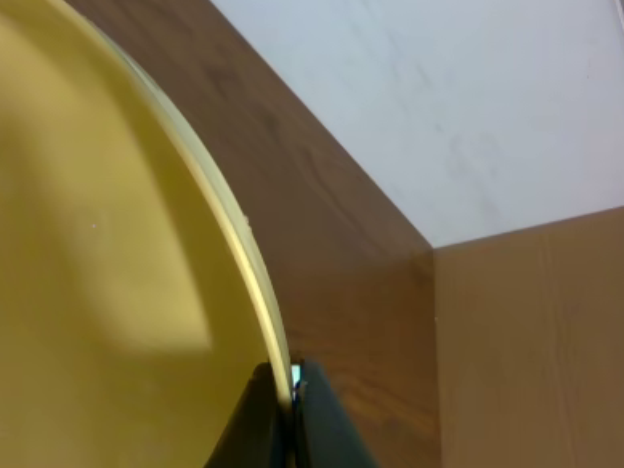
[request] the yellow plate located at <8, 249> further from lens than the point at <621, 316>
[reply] No
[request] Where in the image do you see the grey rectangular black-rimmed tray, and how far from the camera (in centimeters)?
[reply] I can't spot any grey rectangular black-rimmed tray.
